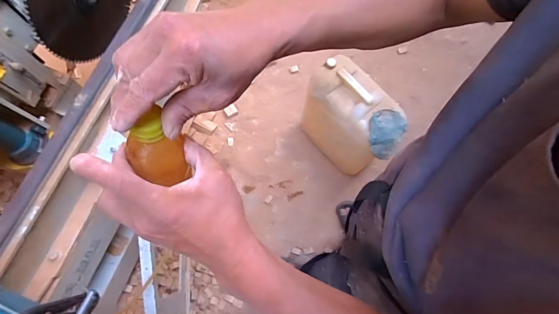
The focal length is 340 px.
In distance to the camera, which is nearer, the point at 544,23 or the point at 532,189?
the point at 532,189

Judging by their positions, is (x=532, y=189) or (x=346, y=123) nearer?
(x=532, y=189)

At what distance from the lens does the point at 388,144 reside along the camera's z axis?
1.082 metres

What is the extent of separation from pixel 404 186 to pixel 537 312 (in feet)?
0.557

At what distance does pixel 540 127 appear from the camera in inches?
9.27

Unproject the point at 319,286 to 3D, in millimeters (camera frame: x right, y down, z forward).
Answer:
(39, 127, 331)

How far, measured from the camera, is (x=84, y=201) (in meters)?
0.919

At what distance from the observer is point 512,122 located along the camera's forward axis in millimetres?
255

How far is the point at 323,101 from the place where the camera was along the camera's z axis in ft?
3.795

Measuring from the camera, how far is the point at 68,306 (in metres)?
0.624

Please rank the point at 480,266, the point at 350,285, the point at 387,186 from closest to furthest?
the point at 480,266 → the point at 387,186 → the point at 350,285

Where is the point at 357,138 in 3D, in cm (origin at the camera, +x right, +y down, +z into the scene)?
(26.1, -6.1, 114.2)

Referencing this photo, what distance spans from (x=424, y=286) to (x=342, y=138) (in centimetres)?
93.3

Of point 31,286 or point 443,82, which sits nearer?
point 31,286

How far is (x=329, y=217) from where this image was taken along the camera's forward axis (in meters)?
1.472

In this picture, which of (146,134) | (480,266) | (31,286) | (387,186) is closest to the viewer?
(480,266)

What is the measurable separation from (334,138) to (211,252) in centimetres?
102.4

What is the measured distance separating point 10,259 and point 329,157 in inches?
43.69

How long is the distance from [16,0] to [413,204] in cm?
99.7

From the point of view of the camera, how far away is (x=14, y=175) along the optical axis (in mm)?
1093

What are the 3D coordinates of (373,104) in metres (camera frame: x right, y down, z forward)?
(0.306, -0.172, 1.103)

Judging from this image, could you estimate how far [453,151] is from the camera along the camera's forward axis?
317 millimetres

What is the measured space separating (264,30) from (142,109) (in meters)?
0.119
